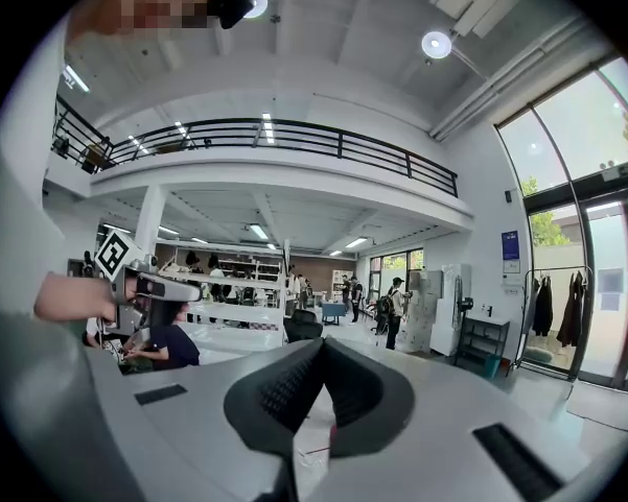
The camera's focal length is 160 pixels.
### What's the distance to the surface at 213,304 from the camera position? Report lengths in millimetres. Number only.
2242

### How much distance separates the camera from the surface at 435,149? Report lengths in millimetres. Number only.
3219

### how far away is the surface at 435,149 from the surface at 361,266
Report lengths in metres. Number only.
4.798

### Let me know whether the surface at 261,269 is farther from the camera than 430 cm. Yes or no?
Yes

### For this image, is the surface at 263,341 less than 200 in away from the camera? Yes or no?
Yes

